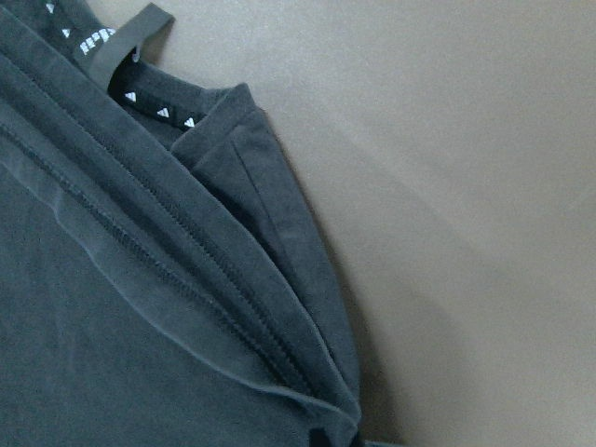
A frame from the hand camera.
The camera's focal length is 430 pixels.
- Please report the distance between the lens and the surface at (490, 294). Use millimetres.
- ~187 millimetres.
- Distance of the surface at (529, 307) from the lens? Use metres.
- ~0.183 metres.
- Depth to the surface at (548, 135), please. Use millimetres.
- ~186 millimetres.
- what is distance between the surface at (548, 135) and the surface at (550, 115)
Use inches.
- ~0.3 inches.
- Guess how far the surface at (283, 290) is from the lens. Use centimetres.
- ~19.6 centimetres.
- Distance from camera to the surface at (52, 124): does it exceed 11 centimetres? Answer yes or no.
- Yes.
